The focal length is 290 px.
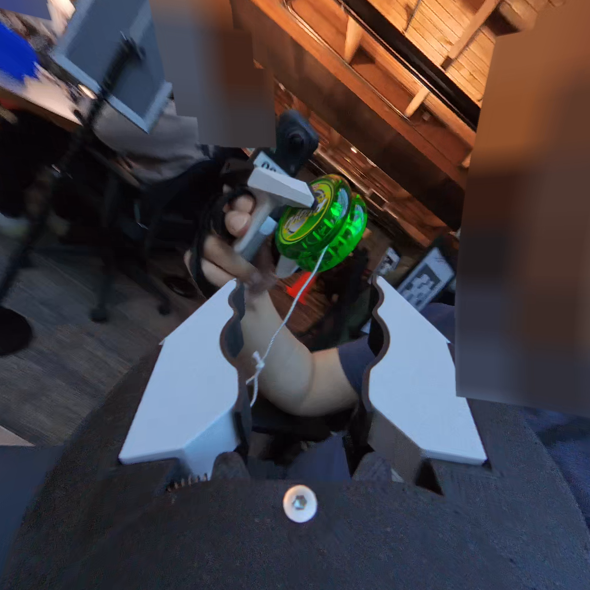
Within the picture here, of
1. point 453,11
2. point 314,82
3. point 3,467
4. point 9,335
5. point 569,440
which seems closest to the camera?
point 569,440

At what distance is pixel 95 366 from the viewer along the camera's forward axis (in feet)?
3.696

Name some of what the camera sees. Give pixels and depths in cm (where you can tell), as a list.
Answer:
- string (281,327)
- yoyo (322,223): 15.8 cm

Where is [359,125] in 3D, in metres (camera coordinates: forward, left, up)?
(4.784, -1.086, 2.785)

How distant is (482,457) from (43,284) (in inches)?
66.59

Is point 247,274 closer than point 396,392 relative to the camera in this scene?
No

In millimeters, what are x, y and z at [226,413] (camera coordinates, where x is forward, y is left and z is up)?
(70, 16, -29)

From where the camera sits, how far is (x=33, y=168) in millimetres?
1253

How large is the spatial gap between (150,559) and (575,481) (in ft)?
0.965

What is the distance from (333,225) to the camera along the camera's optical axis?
6.25 inches

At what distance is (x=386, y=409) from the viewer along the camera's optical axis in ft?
0.225

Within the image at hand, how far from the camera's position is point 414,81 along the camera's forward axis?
4.231 meters

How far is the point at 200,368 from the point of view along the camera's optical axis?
8.3 cm

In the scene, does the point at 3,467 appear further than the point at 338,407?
No

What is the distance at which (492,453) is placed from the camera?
5.8 centimetres

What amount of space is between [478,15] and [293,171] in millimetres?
3531

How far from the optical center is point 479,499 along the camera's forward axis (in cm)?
5.1

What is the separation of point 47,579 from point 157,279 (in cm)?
213.4
